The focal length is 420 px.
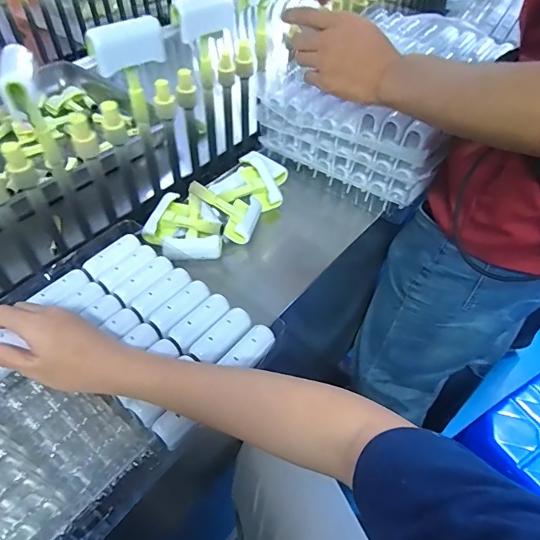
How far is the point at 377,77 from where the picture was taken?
0.497 m

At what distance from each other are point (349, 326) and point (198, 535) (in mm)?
628

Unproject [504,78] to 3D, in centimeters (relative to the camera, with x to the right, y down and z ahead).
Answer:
(19.7, -15.9, 36.9)

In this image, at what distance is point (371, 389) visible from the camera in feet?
3.051

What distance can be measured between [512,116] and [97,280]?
0.459m

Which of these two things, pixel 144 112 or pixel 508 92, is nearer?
pixel 508 92

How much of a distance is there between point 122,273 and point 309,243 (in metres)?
0.353

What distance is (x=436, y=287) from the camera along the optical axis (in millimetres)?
660

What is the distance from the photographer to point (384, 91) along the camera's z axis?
0.495 metres

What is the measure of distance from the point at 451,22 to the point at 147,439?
814 millimetres

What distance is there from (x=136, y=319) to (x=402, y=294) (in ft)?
1.482

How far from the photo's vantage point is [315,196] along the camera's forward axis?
2.364 feet

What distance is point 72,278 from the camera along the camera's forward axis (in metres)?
0.507

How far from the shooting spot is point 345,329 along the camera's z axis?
36.30 inches

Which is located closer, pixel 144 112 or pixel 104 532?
pixel 104 532

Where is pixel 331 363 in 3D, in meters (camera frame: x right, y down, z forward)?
(0.149, 0.228, 1.019)

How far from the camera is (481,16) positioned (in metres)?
1.011

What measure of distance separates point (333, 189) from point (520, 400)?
467 mm

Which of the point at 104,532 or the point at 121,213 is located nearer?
the point at 104,532

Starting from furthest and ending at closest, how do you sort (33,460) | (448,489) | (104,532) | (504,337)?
(504,337)
(33,460)
(104,532)
(448,489)

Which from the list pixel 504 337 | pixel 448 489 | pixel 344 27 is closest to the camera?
pixel 448 489

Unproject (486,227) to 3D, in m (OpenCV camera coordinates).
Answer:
(0.273, -0.053, 0.543)

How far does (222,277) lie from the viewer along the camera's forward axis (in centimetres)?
58.2
